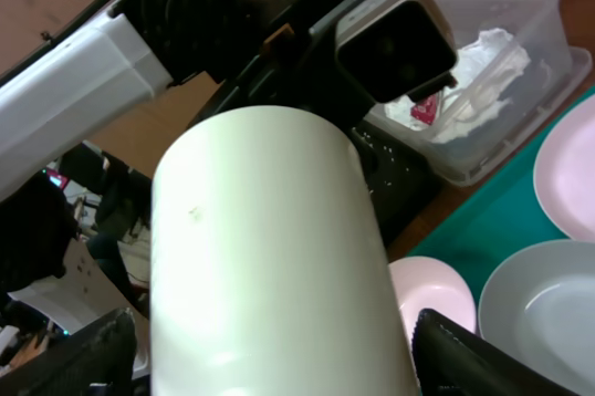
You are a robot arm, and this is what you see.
From the viewpoint of this photo, the plate at pixel (582, 164) is 327 millimeters away.
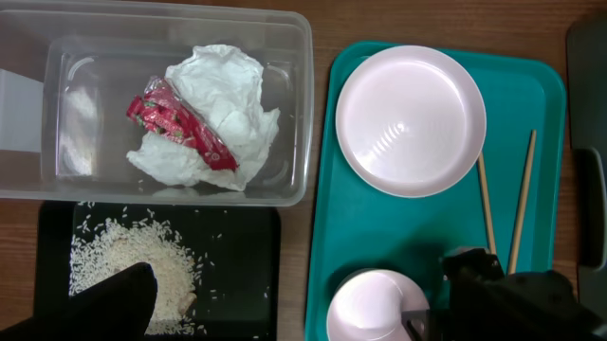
From the viewpoint of this photo, the red wrapper at pixel (161, 113) is 347 millimeters away.
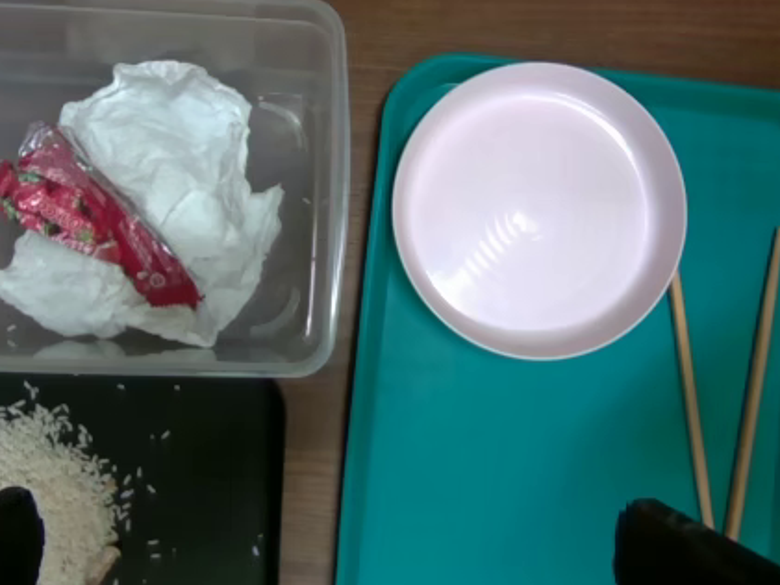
From the viewpoint of this photo, the red wrapper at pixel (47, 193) is 346 millimeters away.
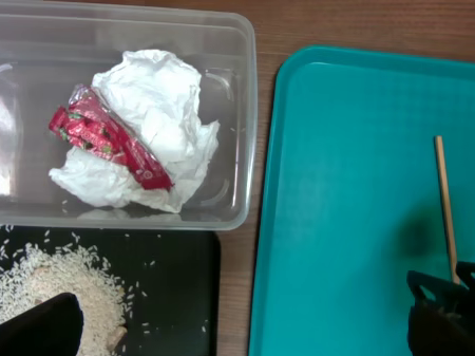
From the viewpoint of this photo, the black tray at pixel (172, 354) is 382 millimeters away.
